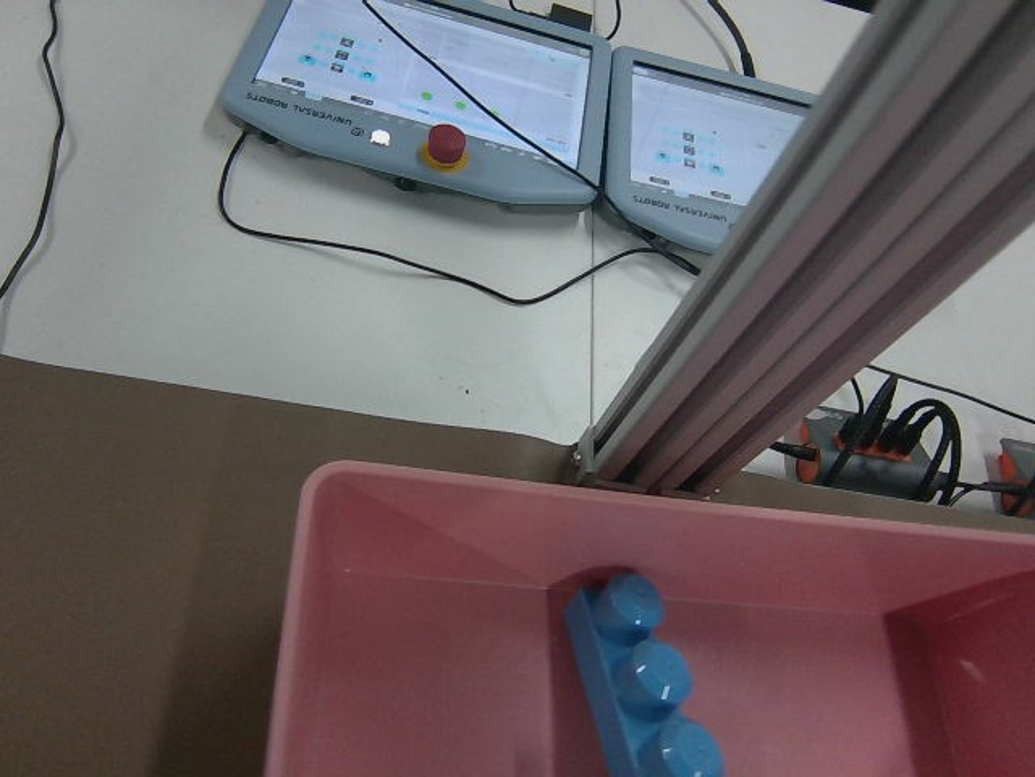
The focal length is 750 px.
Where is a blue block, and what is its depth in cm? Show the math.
Position in the image: (637, 680)
Edge pixels: (591, 702), (687, 670)
Size in pixels = sqrt((687 - 591)**2 + (702 - 670)**2) = 101 px
Actual size ~ 4.3 cm
Depth = focal length * actual size / size in pixels = 750 * 4.3 / 101 = 31.9 cm
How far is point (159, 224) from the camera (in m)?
0.536
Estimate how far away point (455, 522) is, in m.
0.292
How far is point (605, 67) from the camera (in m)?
0.680
